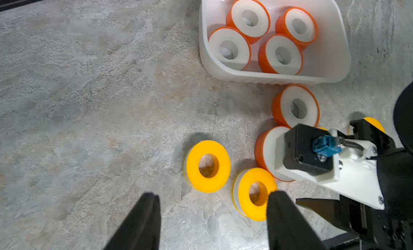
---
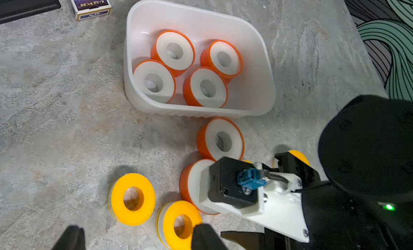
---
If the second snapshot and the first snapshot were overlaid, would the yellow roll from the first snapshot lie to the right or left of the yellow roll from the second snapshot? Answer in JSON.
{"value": "right"}

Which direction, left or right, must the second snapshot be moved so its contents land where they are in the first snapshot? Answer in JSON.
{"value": "right"}

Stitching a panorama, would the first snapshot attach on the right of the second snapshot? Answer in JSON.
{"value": "no"}

